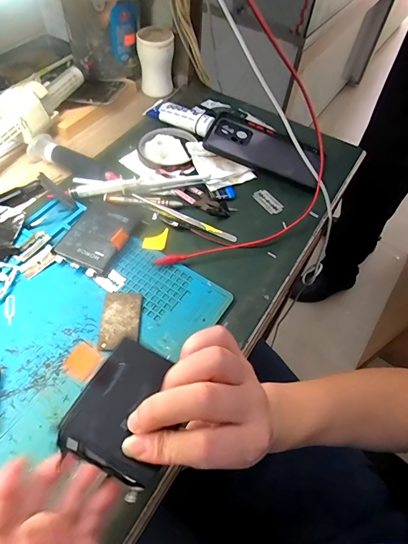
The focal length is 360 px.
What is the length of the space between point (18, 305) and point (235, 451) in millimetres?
257

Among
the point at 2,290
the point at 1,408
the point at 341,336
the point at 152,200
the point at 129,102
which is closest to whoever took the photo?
the point at 1,408

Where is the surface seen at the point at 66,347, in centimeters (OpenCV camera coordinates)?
(-12.8, 7.0, 33.0)

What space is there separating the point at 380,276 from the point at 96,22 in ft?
3.92

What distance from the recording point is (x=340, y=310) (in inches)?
49.45

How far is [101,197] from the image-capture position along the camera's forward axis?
0.42 meters

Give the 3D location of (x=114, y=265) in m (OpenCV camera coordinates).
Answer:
(-0.097, -0.007, 0.382)

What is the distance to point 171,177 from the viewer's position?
1.496ft

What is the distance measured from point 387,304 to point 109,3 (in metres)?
1.32

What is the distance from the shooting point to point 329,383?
334 millimetres

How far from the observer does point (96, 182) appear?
1.427 feet

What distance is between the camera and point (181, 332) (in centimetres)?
34.3

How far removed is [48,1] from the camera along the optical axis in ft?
1.95

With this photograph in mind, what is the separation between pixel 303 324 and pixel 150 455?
1049mm

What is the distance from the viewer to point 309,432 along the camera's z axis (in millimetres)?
300

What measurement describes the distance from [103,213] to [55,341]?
0.510 ft

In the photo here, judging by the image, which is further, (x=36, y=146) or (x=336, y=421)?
(x=36, y=146)

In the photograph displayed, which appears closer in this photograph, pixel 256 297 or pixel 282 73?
pixel 256 297

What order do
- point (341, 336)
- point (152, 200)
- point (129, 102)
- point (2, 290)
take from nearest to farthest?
point (2, 290)
point (152, 200)
point (129, 102)
point (341, 336)

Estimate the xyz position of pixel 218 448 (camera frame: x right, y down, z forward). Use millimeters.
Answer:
(8, 98, 197)

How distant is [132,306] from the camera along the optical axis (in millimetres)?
354

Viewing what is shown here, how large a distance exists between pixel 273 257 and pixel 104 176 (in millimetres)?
230

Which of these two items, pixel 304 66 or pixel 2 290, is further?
pixel 304 66
